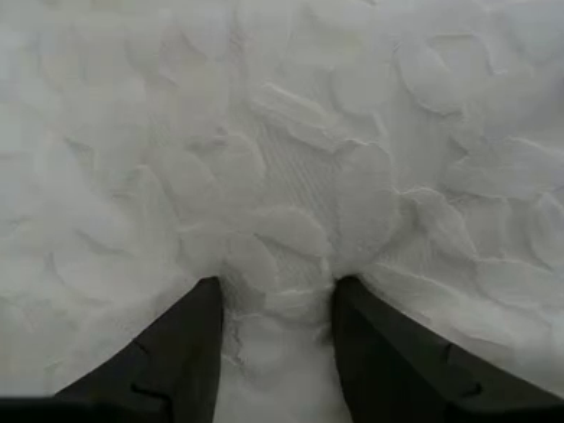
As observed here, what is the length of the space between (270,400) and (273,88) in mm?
71

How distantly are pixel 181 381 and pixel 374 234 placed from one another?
0.059 m

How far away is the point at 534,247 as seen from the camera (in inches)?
4.13

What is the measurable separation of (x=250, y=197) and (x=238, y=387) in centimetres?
4.4

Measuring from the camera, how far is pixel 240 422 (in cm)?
10.5

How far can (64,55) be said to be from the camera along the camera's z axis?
0.111 metres

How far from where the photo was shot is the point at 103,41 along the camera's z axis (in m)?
0.110

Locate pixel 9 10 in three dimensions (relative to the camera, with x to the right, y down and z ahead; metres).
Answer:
(-0.070, -0.052, 0.113)

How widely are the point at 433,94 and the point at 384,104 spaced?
0.010m

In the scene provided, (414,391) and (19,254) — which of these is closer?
(414,391)

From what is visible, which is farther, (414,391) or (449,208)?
(449,208)

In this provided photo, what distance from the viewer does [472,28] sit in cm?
10.4

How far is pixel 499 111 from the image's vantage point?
0.103m

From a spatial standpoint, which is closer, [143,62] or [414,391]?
[414,391]

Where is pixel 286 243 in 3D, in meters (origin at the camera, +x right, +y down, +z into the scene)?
(0.001, 0.007, 0.106)

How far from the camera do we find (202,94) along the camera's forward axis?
0.348ft

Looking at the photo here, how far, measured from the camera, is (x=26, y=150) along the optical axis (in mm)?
108

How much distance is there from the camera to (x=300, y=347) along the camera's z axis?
10.8 centimetres

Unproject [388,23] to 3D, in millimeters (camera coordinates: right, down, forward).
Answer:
(23, -41, 105)

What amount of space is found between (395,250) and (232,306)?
39 millimetres

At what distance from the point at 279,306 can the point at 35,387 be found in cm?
6.0
